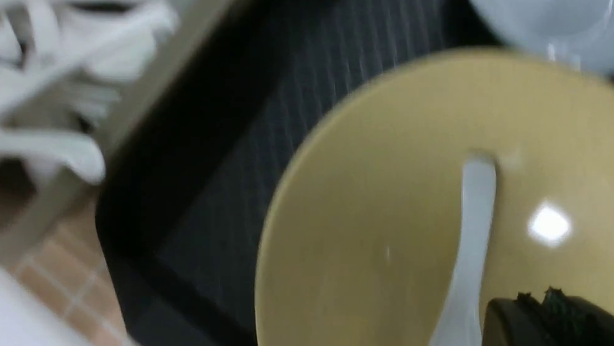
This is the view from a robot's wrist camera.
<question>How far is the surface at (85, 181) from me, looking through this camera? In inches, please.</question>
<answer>10.0 inches.</answer>
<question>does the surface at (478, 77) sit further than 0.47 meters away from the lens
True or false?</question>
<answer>False.</answer>
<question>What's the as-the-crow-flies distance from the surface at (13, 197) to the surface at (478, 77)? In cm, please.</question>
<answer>26.7 centimeters.</answer>
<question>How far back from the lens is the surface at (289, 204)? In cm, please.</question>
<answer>26.0 centimeters.</answer>
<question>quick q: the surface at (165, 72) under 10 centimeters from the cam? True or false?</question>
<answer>False.</answer>
